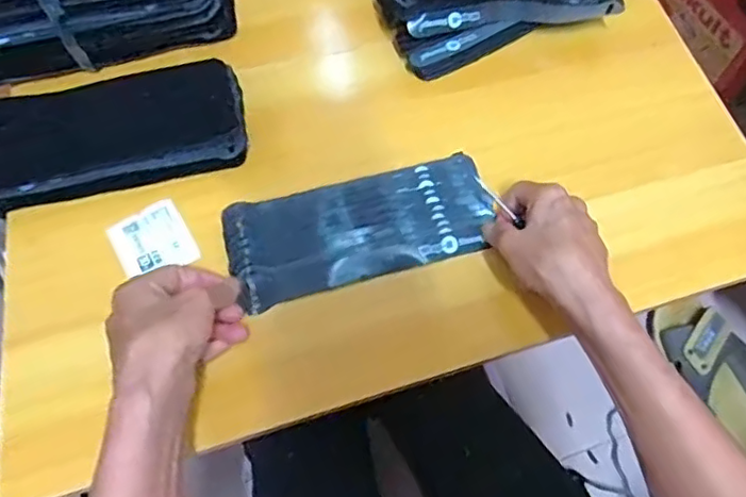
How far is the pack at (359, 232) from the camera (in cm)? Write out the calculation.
Edges: (229, 272), (492, 197)
True span ~ 21.4 cm
Span in the image = sqrt((492 - 229)**2 + (272 - 197)**2) = 273 px
Focal length ~ 620 px
Distance = focal length * true span / span in the image = 620 * 21.4 / 273 = 48.6 cm
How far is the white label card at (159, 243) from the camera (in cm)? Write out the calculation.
Edges: (118, 261), (188, 227)
True span ~ 5.9 cm
Span in the image = sqrt((188 - 118)**2 + (261 - 227)**2) = 78 px
Distance = focal length * true span / span in the image = 620 * 5.9 / 78 = 46.9 cm
